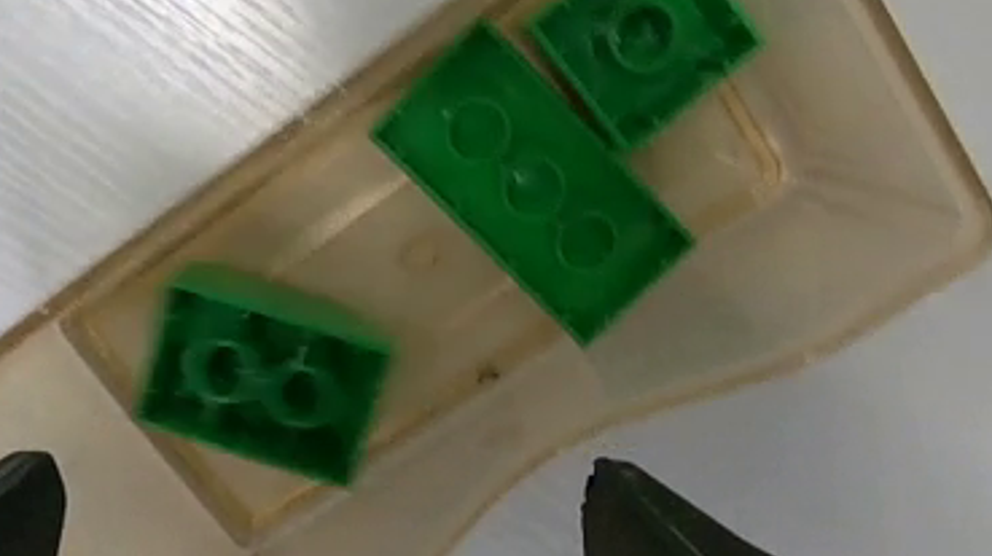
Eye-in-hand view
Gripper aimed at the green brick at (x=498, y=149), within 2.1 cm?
No
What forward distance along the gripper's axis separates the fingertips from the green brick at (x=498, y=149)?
Roughly 8.7 cm
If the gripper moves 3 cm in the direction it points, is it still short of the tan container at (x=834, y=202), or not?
Yes
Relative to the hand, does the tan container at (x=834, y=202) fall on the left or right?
Right
